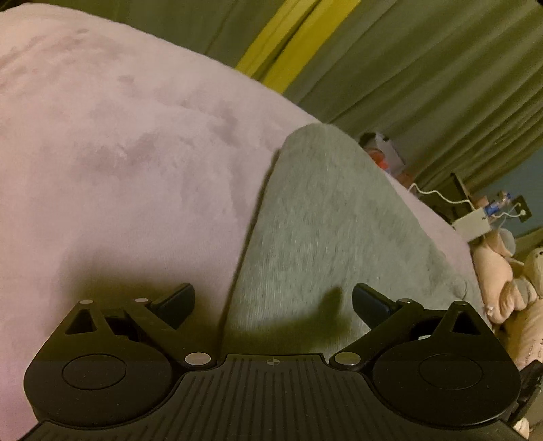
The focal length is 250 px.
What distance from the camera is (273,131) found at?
0.281 meters

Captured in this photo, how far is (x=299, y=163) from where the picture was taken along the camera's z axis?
7.71 inches

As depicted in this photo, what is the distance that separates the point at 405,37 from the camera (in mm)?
711

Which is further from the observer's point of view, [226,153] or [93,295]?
[226,153]

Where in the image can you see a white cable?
(447, 200)

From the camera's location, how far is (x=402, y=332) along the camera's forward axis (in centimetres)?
7.2

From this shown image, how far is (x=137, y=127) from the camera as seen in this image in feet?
0.575

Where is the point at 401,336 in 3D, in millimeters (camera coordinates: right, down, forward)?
(41, 37, 71)

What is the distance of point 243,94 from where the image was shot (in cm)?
29.3

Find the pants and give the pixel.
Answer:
(326,237)

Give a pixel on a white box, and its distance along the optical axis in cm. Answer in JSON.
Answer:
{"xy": [473, 224], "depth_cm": 97.9}

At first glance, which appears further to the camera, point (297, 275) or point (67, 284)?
point (297, 275)

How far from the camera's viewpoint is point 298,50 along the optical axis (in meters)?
0.802

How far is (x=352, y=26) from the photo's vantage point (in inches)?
27.18

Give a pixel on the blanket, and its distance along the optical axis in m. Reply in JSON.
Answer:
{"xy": [119, 153], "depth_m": 0.157}

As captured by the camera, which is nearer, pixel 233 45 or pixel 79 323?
pixel 79 323

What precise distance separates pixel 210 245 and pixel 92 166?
4.16 inches

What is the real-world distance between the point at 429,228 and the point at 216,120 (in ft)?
1.530

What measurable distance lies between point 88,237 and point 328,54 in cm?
98.9

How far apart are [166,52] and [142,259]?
0.904 feet

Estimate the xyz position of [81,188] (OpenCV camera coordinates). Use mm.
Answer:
(-131, -25, 130)
